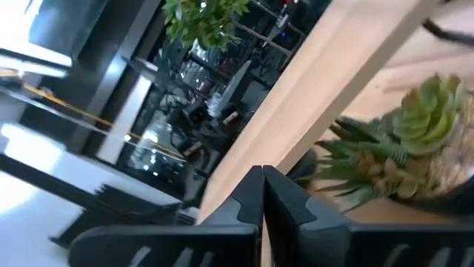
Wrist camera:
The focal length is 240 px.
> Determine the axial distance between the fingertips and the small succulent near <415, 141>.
Close to 2.8 in.
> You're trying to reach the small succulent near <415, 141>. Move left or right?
I'd say right.
